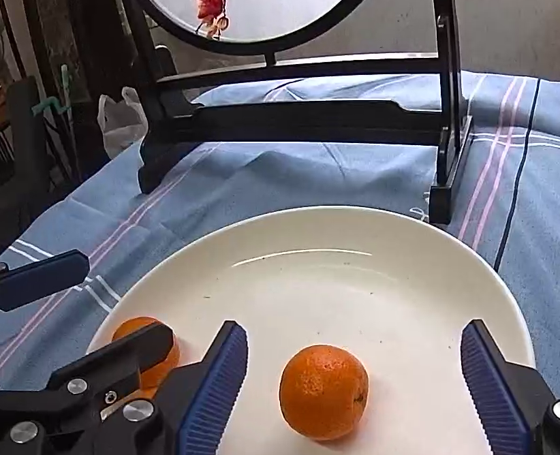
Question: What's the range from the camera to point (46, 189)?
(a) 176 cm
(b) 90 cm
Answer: a

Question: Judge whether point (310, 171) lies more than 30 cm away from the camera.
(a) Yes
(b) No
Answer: a

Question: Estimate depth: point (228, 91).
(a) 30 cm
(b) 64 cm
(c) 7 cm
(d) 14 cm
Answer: b

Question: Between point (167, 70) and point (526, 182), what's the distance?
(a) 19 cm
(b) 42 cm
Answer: b

